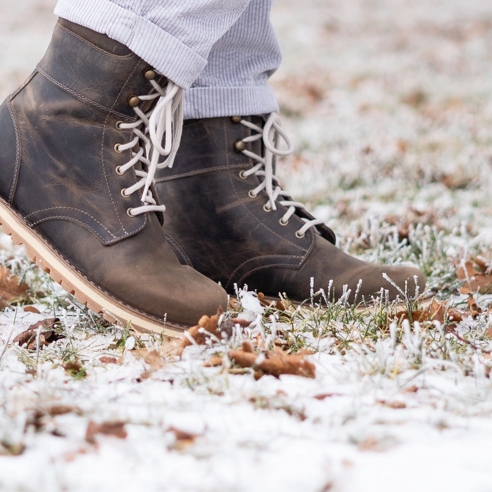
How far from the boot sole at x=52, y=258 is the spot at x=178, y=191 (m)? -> 0.16 m
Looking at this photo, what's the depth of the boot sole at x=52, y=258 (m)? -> 1.23 m
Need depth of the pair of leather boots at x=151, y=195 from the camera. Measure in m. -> 1.25 m
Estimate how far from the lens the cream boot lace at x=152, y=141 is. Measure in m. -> 1.23 m
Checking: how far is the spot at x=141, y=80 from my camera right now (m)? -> 1.21 m
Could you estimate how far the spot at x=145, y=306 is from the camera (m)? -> 1.21 m
